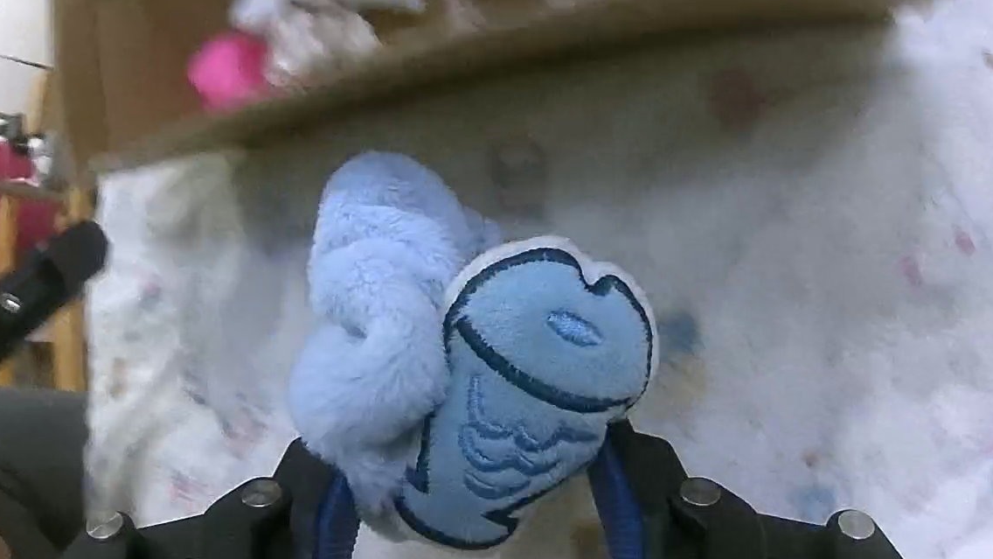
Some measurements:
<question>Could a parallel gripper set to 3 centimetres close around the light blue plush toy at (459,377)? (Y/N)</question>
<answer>N</answer>
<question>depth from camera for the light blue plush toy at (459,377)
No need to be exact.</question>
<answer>9 centimetres</answer>
